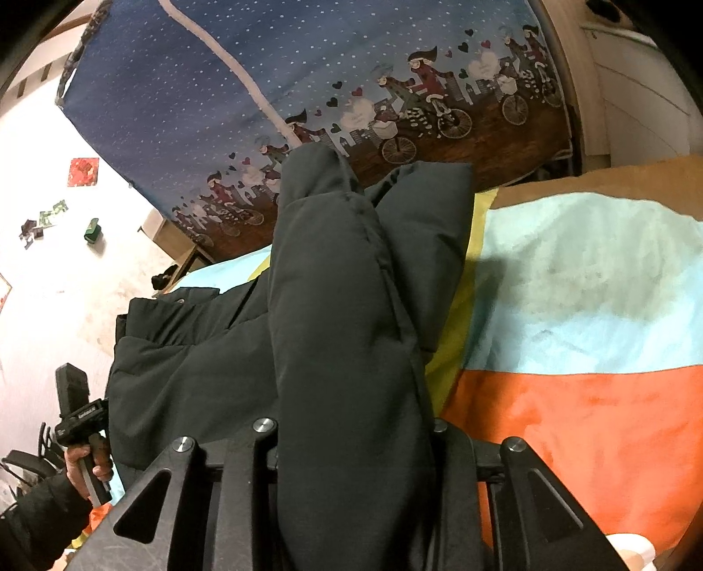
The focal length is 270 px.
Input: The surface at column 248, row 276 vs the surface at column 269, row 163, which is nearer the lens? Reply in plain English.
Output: In this photo, of the surface at column 248, row 276 and the surface at column 269, row 163, the one closer to the camera is the surface at column 248, row 276.
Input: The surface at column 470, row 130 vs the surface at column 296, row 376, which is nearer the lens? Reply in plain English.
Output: In this photo, of the surface at column 470, row 130 and the surface at column 296, row 376, the one closer to the camera is the surface at column 296, row 376.
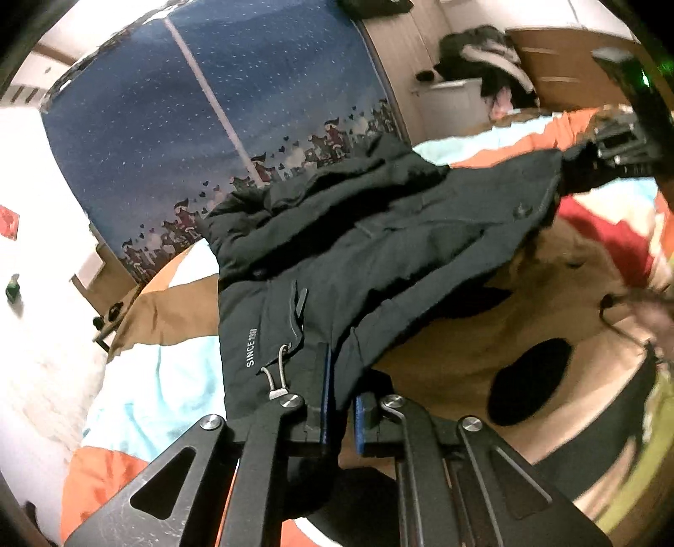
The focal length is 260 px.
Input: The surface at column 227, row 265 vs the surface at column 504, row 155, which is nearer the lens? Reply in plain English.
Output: In this photo, of the surface at column 227, row 265 and the surface at column 504, row 155, the one closer to the camera is the surface at column 227, row 265.
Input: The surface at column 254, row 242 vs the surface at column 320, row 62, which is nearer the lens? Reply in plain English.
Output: In this photo, of the surface at column 254, row 242 and the surface at column 320, row 62, the one closer to the camera is the surface at column 254, row 242.
